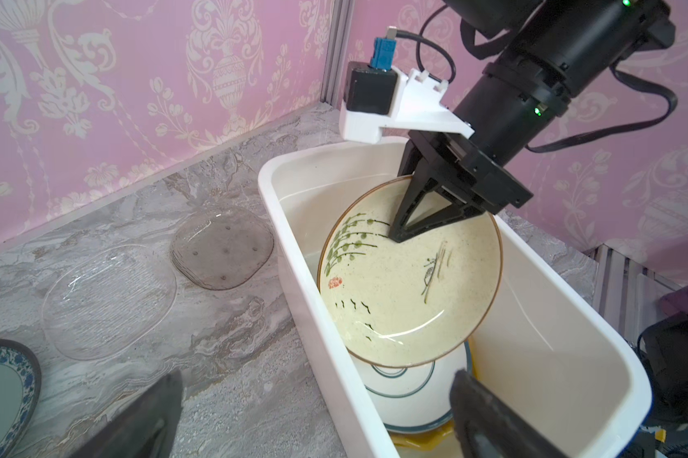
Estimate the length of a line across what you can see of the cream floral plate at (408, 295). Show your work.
Physical span ≈ 16.3 cm
Edges: (326, 241), (485, 314)
Span in pixels = √((485 - 326)² + (314 - 241)²) = 175 px
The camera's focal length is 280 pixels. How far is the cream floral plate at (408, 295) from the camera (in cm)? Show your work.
Distance from the camera = focal length × physical span / span in pixels = 280 × 16.3 / 175 = 26.1 cm
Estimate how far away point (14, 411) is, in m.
0.287
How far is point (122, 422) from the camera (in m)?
0.071
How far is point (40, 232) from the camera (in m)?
0.423
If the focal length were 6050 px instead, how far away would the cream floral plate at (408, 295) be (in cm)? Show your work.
Distance from the camera = focal length × physical span / span in pixels = 6050 × 16.3 / 175 = 563.5 cm
